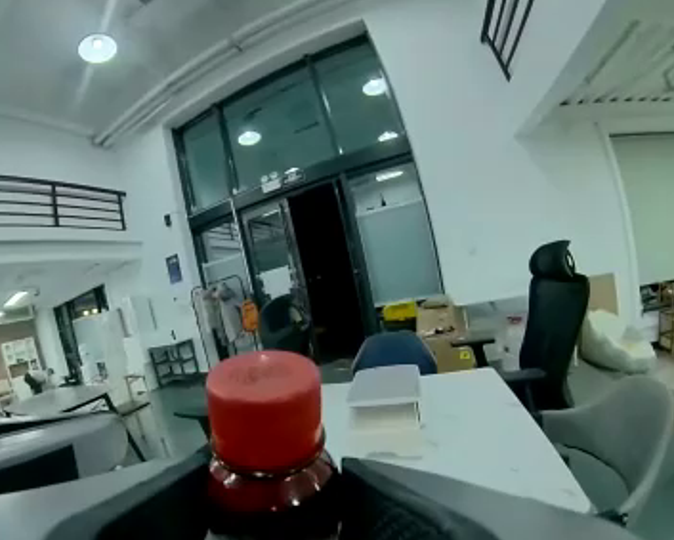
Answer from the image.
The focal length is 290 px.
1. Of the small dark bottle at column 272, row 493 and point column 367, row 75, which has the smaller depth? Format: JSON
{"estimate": "small dark bottle at column 272, row 493"}
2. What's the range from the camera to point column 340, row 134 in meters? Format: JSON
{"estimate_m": 3.9}
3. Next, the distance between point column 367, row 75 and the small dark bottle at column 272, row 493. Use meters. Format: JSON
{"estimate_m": 4.7}
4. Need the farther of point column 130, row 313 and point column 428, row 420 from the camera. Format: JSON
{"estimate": "point column 130, row 313"}
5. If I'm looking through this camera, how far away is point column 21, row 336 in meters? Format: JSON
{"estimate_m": 4.5}
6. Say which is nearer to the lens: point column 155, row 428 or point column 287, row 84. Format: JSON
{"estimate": "point column 155, row 428"}
